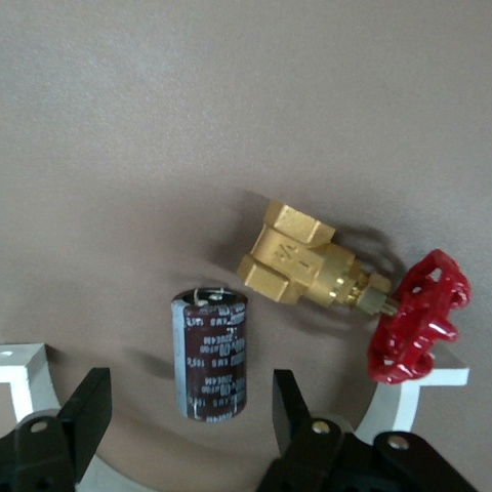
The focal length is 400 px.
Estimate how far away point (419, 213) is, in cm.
16.4
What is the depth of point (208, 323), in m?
0.148
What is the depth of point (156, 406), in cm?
18.4
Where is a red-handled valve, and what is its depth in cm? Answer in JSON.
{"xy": [434, 287], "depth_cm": 13.3}
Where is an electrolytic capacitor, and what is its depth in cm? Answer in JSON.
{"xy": [208, 315], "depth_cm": 14.7}
